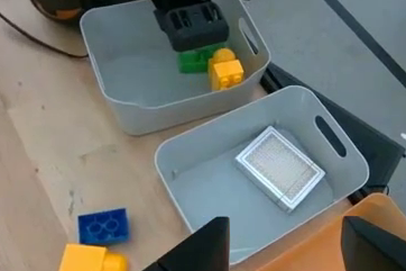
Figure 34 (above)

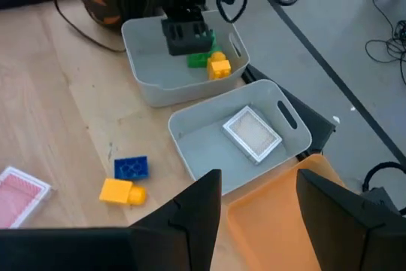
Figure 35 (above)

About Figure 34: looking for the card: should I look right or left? right
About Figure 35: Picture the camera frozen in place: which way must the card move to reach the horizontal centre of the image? right
